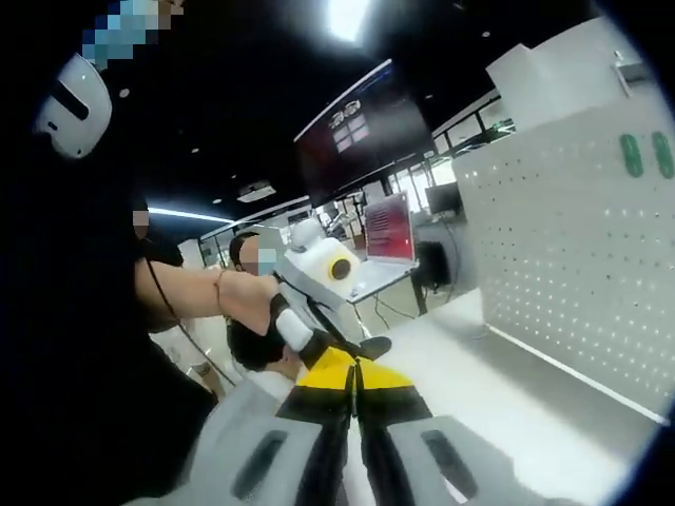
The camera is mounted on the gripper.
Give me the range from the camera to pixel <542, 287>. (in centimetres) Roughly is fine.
approx. 25 centimeters
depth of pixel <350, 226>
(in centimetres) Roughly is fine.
approx. 495 centimeters
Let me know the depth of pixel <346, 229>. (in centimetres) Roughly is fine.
approx. 498 centimeters
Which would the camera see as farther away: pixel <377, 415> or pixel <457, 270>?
pixel <457, 270>
